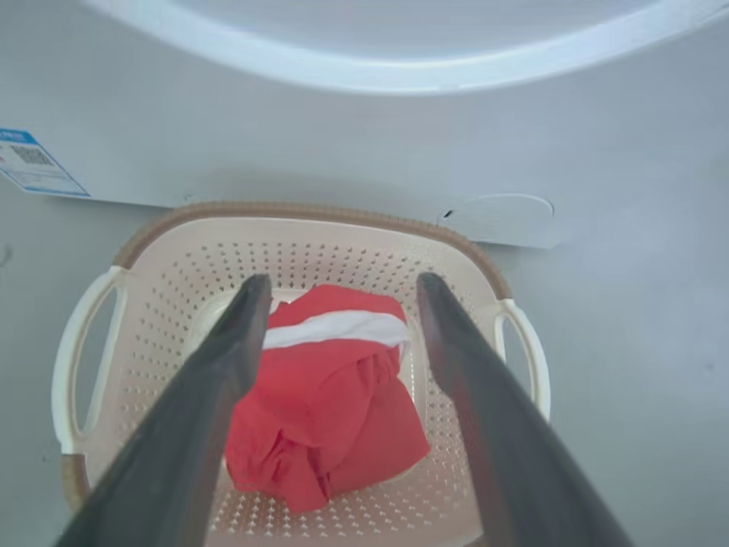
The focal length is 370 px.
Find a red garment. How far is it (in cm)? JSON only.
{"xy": [325, 428], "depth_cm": 26.5}
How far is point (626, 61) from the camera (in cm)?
20.7
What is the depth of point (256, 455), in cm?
26.8
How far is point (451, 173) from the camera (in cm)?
32.1
